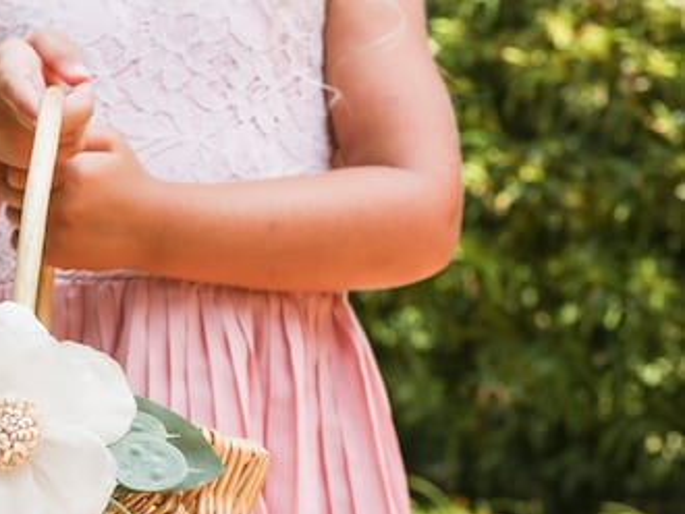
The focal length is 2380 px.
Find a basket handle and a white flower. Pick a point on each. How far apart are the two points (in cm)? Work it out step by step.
Basket handle: pixel (38, 210), depth: about 117.3 cm
White flower: pixel (7, 432), depth: about 109.3 cm
Offset in the image plane: about 11.1 cm
Depth offset = 117.3 - 109.3 = 8.0 cm
Total distance = sqrt(offset in the image plane^2 + depth offset^2) = sqrt(11.1^2 + 8.0^2) = 13.7 cm
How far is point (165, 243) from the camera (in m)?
1.303
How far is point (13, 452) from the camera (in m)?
1.091
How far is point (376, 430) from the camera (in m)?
1.407
